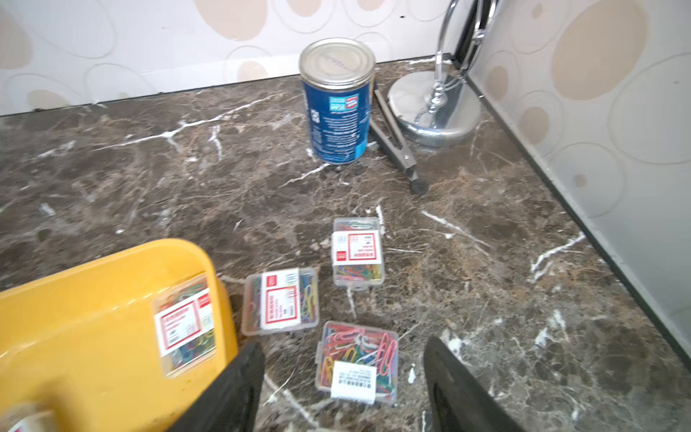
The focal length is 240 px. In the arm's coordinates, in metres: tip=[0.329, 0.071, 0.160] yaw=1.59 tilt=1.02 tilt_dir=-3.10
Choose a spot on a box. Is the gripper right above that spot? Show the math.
Box: at (356, 359)
Spot straight below the gripper: (348, 365)
Gap right in the picture ≈ 0.007 m
Gap up in the picture ≈ 0.005 m
Picture right, in the arm's axes = (cos(yaw), sin(yaw)) = (cos(1.59), sin(1.59)) = (-0.019, 1.000)
Picture up, in the arm's axes = (-sin(yaw), cos(yaw)) = (-1.000, -0.019)
Move = gap right × picture right + gap up × picture up = 0.007 × (-0.019, 1.000) + 0.005 × (-1.000, -0.019) = (-0.005, 0.007) m
New position = tip + move = (0.329, 0.071) + (-0.005, 0.007) = (0.324, 0.078) m
Distance to move = √((-0.005)² + 0.007²) = 0.009 m
Lined up (within 0.02 m)? 0.009 < 0.02, so yes
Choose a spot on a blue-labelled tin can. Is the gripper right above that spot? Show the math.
Blue-labelled tin can: at (338, 100)
Spot straight below the gripper: (348, 365)
Gap right in the picture ≈ -0.011 m
Gap up in the picture ≈ 0.224 m
Picture right, in the arm's axes = (cos(yaw), sin(yaw)) = (cos(1.59), sin(1.59)) = (-0.019, 1.000)
Picture up, in the arm's axes = (-sin(yaw), cos(yaw)) = (-1.000, -0.019)
Move = gap right × picture right + gap up × picture up = -0.011 × (-0.019, 1.000) + 0.224 × (-1.000, -0.019) = (-0.224, -0.015) m
New position = tip + move = (0.329, 0.071) + (-0.224, -0.015) = (0.105, 0.056) m
Distance to move = √((-0.224)² + (-0.015)²) = 0.225 m
Lined up (within 0.02 m)? 0.225 ≥ 0.02, so no
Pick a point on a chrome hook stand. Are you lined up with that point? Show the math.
Chrome hook stand: at (433, 112)
Spot straight below the gripper: (348, 365)
Gap right in the picture ≈ 0.126 m
Gap up in the picture ≈ 0.308 m
Picture right, in the arm's axes = (cos(yaw), sin(yaw)) = (cos(1.59), sin(1.59)) = (-0.019, 1.000)
Picture up, in the arm's axes = (-sin(yaw), cos(yaw)) = (-1.000, -0.019)
Move = gap right × picture right + gap up × picture up = 0.126 × (-0.019, 1.000) + 0.308 × (-1.000, -0.019) = (-0.310, 0.120) m
New position = tip + move = (0.329, 0.071) + (-0.310, 0.120) = (0.019, 0.191) m
Distance to move = √((-0.310)² + 0.120²) = 0.332 m
Lined up (within 0.02 m)? 0.332 ≥ 0.02, so no
